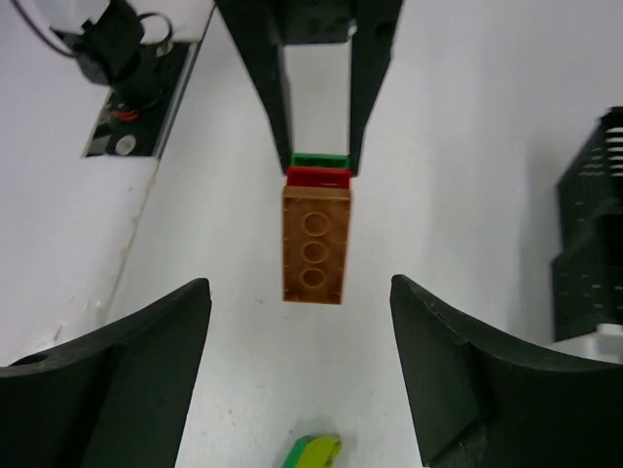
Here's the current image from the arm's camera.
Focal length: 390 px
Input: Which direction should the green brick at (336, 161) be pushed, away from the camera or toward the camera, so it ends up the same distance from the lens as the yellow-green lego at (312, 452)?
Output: away from the camera
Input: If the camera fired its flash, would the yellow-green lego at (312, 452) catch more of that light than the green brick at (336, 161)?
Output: no
